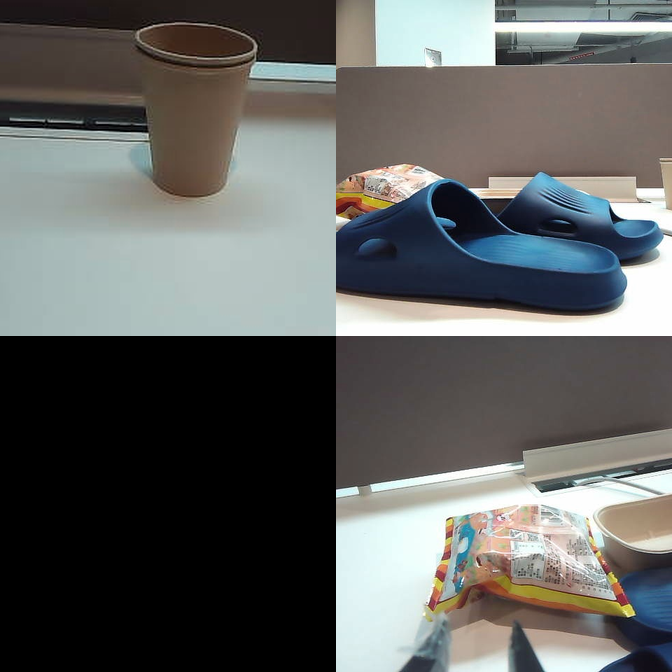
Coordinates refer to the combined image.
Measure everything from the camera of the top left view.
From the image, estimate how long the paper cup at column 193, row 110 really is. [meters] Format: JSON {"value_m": 0.115}
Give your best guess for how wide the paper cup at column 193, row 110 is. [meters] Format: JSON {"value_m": 0.063}
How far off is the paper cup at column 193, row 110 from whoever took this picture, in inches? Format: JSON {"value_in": 15.4}
